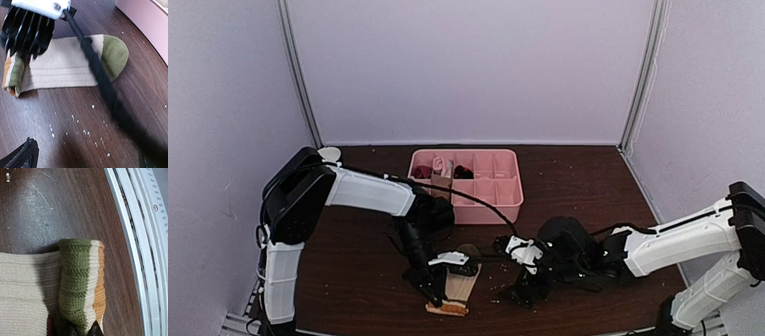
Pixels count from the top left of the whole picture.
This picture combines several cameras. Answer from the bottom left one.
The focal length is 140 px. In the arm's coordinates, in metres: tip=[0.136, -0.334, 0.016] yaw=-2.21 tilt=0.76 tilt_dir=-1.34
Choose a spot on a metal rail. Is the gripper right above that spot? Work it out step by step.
Metal rail: at (146, 251)
Spot straight below the gripper: (72, 320)
Offset right in the picture: about 0.104 m
Offset up in the picture: about 0.063 m
Picture right, in the arm's axes = (cos(yaw), sin(yaw)) = (cos(-2.21), sin(-2.21)) = (-0.597, -0.803)
Picture up, in the arm's axes = (-sin(yaw), cos(yaw)) = (0.803, -0.597)
Move = offset right * picture right + offset up * picture up = 0.104 * (-0.597, -0.803) + 0.063 * (0.803, -0.597) = (-0.011, -0.121) m
Goal = tip + move = (0.136, -0.334) + (-0.011, -0.121) = (0.125, -0.455) m
Distance to move = sqrt((-0.011)^2 + (-0.121)^2) = 0.121 m
Lined up (within 0.02 m)? 0.121 >= 0.02, so no
